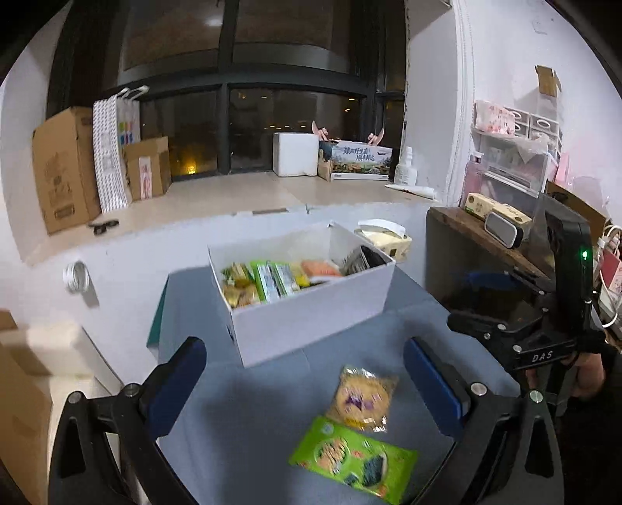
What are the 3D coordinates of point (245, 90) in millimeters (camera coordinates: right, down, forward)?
(-265, -773, 797)

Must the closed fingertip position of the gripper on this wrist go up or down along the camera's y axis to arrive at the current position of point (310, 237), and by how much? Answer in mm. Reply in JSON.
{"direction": "up", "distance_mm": 104}

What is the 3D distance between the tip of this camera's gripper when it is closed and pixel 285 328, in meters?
0.209

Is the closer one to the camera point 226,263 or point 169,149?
point 226,263

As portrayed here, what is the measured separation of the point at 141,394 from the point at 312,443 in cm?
25.1

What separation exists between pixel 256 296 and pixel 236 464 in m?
0.258

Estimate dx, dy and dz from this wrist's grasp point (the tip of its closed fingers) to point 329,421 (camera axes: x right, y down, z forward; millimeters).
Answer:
(29, 161, 130)

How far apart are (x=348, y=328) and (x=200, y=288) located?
0.324 metres

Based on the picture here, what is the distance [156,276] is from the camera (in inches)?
20.81

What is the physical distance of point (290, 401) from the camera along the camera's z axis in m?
0.294

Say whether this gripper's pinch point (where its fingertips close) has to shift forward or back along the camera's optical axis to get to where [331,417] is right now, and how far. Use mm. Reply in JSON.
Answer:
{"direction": "forward", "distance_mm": 137}

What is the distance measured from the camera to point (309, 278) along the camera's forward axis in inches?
15.03

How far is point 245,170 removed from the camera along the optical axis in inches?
38.76

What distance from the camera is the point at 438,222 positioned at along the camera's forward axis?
811mm

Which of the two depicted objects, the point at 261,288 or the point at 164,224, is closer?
the point at 261,288

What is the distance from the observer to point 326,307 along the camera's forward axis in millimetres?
353

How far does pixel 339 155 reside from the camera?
849 mm

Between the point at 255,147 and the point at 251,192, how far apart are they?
0.412 meters

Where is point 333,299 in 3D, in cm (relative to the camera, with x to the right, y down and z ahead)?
(4.0, 4.5, 35.2)

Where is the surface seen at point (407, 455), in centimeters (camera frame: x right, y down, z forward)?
(12.5, 23.2, 21.0)

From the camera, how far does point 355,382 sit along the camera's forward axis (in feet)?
1.003

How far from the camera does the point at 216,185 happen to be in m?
0.785

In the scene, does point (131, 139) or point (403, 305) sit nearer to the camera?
point (403, 305)

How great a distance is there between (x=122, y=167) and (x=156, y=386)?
0.831 metres

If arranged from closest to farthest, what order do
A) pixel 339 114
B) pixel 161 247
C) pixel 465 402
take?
pixel 465 402
pixel 161 247
pixel 339 114

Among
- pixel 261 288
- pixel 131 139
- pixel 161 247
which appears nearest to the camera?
pixel 261 288

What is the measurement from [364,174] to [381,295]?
690 mm
